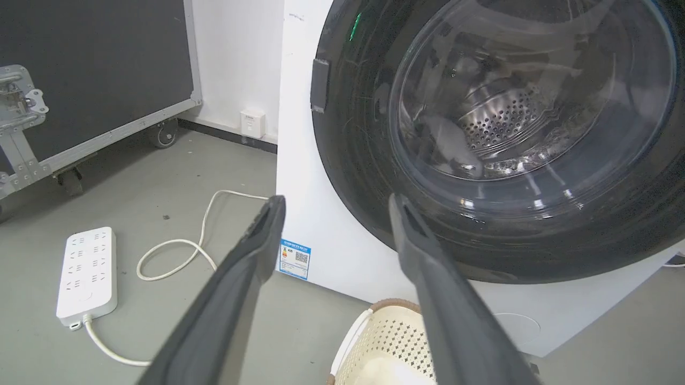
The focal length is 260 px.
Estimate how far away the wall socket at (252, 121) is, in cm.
105.9
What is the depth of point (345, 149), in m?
0.365
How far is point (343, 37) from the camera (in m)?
0.294
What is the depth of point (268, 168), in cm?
102.0
